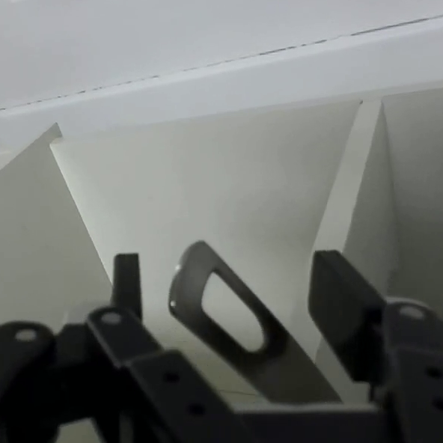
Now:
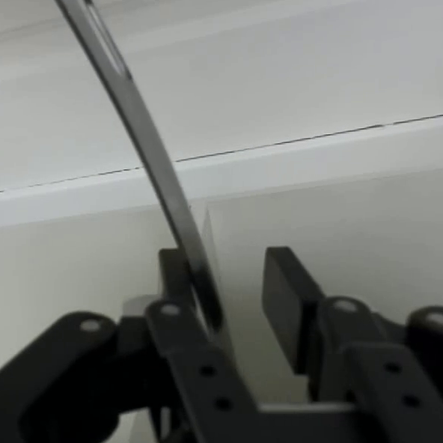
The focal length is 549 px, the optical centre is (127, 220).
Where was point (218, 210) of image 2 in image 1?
[394, 102]
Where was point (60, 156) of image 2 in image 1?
[216, 36]
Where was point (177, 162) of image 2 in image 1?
[354, 36]
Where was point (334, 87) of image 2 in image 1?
out of view
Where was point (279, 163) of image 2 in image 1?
out of view
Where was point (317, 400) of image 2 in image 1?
on the gripper
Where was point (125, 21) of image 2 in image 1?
out of view
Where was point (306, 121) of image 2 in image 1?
out of view
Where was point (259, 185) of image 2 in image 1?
out of view
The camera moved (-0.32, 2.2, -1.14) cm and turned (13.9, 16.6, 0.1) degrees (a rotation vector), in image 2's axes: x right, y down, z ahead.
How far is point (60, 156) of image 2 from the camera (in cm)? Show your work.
Same point in image 1: (216, 36)
Lens distortion: small
Without the rotation = (216, 36) rotated by (-13.9, -16.6, -0.1) degrees = (54, 177)
Shift in y = 177 - 156 = 21 px
Pixels from centre = 177 - 220 = -43 px
Depth = (focal length * move down - pixels from centre * move ahead) / shift = (549 * 2.2 - (-43) * (-1.14)) / 21 = (1207.8 - 49.02) / 21 = 1158.78 / 21 = 55.2 cm
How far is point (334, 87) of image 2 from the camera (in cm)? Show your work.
Same point in image 1: out of view, so can't triangulate
Estimated depth ~ 49.6 cm
